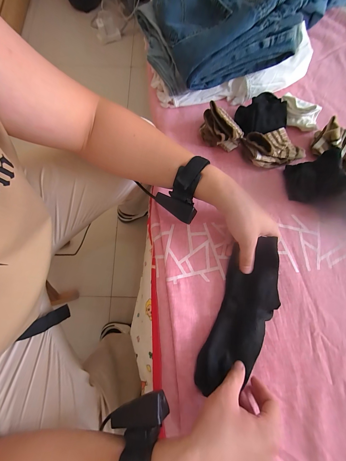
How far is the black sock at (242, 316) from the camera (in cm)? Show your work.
Endpoints: (260, 237), (208, 396)
Real size ≈ 28.5 cm
Apparent size = √((260 - 208)² + (396 - 237)²) = 167 px
Focal length ≈ 200 px
Distance from the camera = focal length × real size / apparent size = 200 × 28.5 / 167 = 34.1 cm
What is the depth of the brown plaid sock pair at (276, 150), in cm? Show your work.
Endpoints: (248, 161), (302, 148)
Real size ≈ 11.5 cm
Apparent size = √((302 - 248)² + (161 - 148)²) = 56 px
Distance from the camera = focal length × real size / apparent size = 200 × 11.5 / 56 = 41.1 cm
